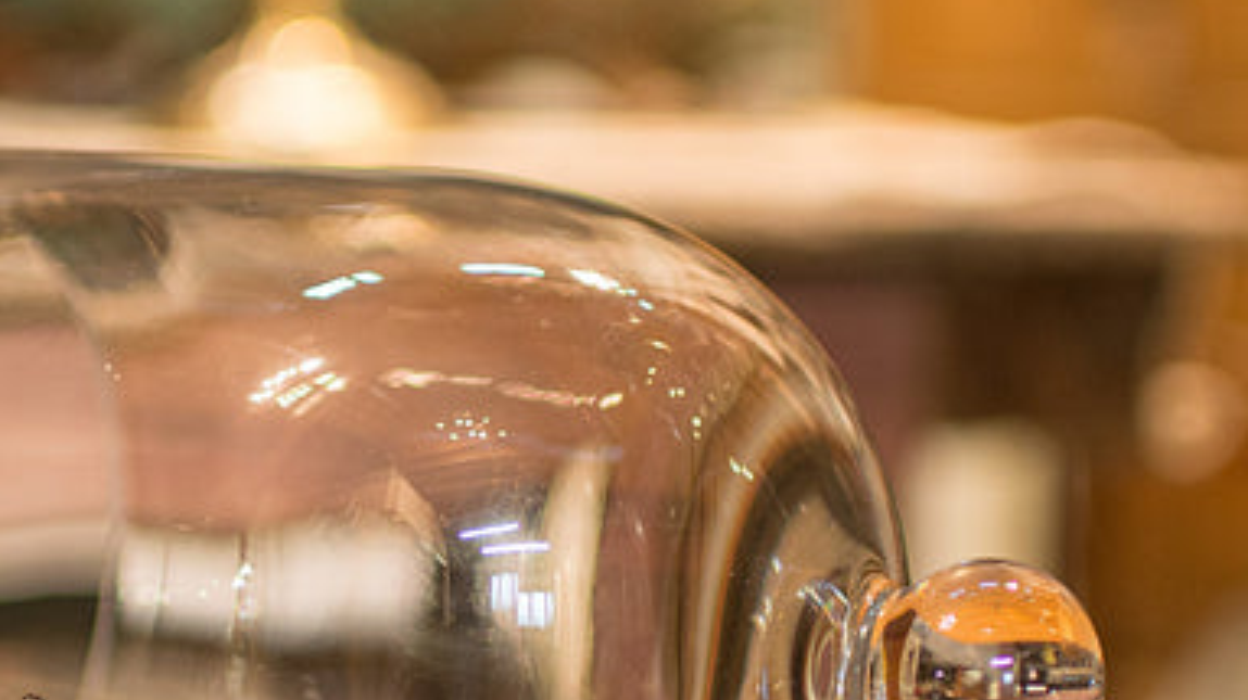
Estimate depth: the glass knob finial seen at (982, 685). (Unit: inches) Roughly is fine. 27 in
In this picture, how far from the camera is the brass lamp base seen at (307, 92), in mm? 1760 mm
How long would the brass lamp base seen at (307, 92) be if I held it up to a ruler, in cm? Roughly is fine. 11 cm
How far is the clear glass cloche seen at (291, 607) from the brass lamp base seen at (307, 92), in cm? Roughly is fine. 104 cm
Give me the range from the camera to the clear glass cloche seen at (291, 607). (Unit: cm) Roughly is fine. 75 cm
